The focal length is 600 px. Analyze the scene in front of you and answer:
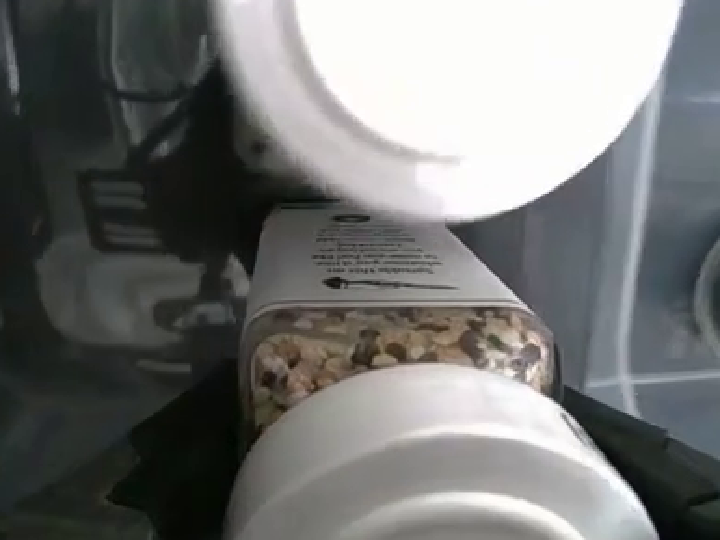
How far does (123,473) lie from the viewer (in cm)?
6.3

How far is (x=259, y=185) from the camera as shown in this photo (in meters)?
0.159

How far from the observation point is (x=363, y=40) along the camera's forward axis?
9.1 cm

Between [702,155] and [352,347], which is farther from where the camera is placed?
[702,155]

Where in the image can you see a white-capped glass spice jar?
(395, 349)

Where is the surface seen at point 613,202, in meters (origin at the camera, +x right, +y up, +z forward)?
(0.071, 0.019, 0.177)

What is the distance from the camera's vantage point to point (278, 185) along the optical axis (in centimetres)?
16.0

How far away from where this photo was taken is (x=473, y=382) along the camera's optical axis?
0.066 m

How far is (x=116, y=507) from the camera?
0.184 ft

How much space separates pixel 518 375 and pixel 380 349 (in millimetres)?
17

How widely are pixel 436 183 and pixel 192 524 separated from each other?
65mm

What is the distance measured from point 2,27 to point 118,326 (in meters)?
0.079

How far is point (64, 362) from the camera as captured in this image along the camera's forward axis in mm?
166

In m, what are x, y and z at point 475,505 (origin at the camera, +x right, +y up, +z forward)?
(0.010, -0.021, 0.055)

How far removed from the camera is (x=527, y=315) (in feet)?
0.274

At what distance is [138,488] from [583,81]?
8.7cm

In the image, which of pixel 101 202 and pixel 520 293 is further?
pixel 520 293

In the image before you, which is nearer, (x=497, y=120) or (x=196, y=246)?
(x=497, y=120)
